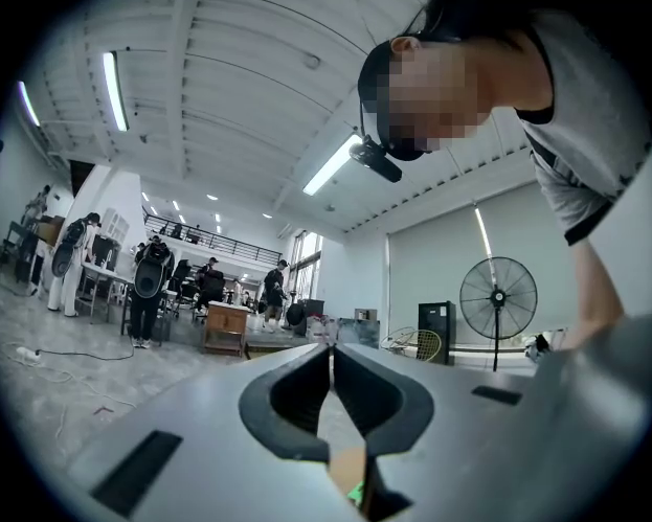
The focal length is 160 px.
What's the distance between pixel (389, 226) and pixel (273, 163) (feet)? 7.9
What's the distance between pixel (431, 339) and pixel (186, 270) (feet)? 13.4
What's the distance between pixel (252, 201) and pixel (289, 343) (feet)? 9.1
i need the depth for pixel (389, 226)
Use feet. 9.9
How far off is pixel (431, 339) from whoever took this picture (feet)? 4.6
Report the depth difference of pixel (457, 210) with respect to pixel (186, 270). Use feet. -1.4
